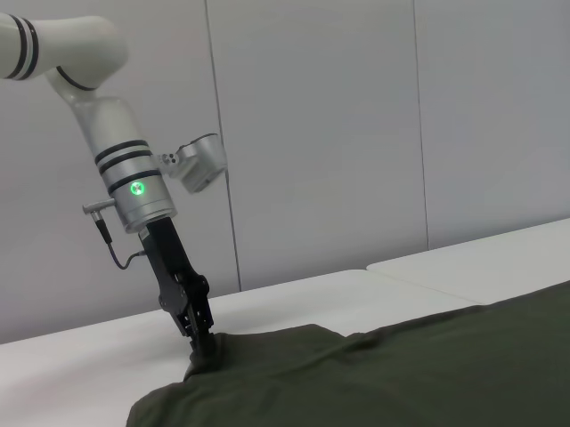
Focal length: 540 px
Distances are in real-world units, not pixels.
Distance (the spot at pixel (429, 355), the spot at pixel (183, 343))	29 cm
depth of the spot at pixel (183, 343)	64 cm
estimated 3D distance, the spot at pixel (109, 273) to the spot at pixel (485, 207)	74 cm
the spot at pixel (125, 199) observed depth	55 cm
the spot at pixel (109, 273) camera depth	83 cm
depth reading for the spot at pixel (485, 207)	110 cm
